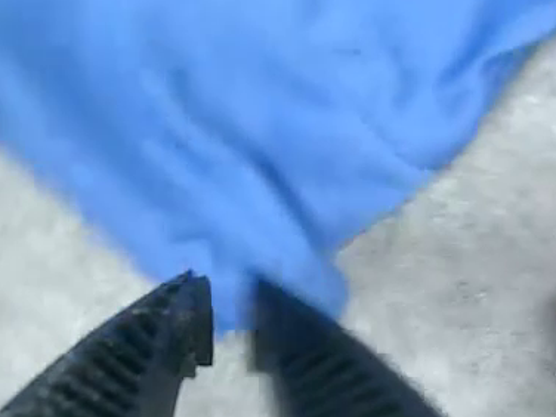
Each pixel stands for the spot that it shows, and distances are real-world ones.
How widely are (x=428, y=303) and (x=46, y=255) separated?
0.103 m

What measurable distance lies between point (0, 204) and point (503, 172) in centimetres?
12.7

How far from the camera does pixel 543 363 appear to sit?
0.193 meters

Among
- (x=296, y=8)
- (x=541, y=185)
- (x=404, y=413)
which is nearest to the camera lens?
(x=404, y=413)

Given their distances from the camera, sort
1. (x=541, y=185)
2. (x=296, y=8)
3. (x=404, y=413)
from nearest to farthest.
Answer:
(x=404, y=413) → (x=296, y=8) → (x=541, y=185)

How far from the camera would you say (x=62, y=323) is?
0.183 metres

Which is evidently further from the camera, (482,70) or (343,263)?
(343,263)

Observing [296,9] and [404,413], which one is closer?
[404,413]

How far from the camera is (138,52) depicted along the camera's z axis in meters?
0.146

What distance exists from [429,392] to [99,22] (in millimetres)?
134

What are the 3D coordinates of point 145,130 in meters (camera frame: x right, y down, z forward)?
(-0.030, -0.018, 0.152)

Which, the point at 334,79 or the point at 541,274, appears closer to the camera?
the point at 334,79

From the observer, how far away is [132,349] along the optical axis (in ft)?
0.361

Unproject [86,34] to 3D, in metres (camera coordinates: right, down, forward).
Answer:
(-0.042, -0.038, 0.145)

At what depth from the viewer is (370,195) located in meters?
0.159

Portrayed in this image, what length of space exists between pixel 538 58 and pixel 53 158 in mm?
115

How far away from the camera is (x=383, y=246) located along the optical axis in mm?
177

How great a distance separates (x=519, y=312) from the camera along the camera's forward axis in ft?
0.611

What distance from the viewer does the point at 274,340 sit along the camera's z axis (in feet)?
0.390

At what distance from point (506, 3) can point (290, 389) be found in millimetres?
95

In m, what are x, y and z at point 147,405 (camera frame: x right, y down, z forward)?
(-0.020, 0.029, 0.100)

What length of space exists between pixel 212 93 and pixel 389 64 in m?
0.040

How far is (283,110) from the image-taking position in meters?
0.150
